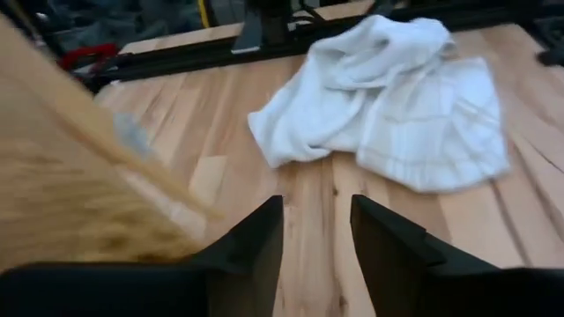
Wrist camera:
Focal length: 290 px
<question>Which lies at a shorter distance from the camera: pixel <462, 220> or pixel <189, 175>?</question>
<answer>pixel <462, 220></answer>
<question>does pixel <509, 187> exceed 0.1 m in distance from the camera
(yes/no)</question>
<answer>yes</answer>
<question>How far away does pixel <525, 93> sit from the point where this was shot?</question>
<answer>0.326 m</answer>
<question>Estimate how far from the lens pixel <207, 256> is.</question>
<answer>0.062 m</answer>
<question>Tell me how far it is between pixel <509, 187> and pixel <258, 32>.</question>
<answer>0.452 m</answer>
<question>Camera distance of pixel <258, 32>?</question>
<answer>0.524 m</answer>
